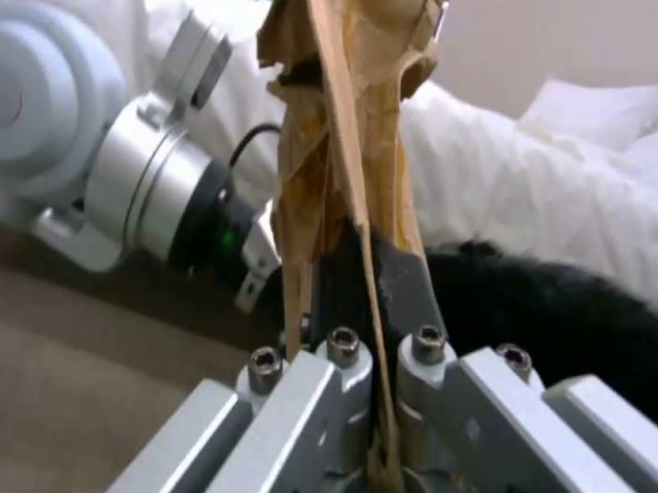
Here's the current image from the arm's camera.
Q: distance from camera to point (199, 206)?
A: Roughly 237 mm.
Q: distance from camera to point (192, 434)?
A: Roughly 71 mm.
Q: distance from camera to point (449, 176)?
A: Roughly 615 mm.
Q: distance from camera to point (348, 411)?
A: Roughly 91 mm.
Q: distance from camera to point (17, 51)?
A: Roughly 202 mm.
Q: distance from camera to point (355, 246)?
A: Roughly 127 mm.
